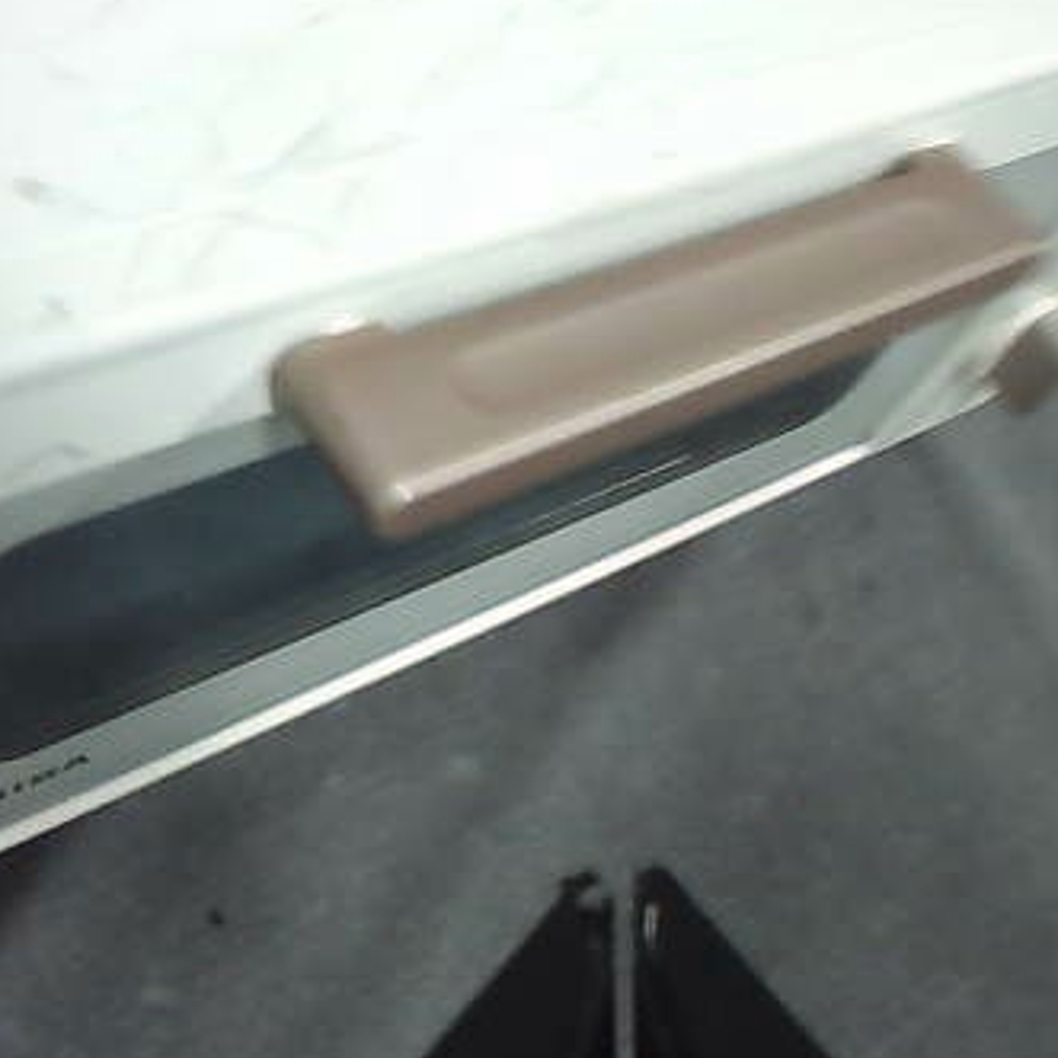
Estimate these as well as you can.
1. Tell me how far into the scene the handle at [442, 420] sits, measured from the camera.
Around 19.1 centimetres.
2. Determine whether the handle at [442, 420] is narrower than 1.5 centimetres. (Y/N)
N.
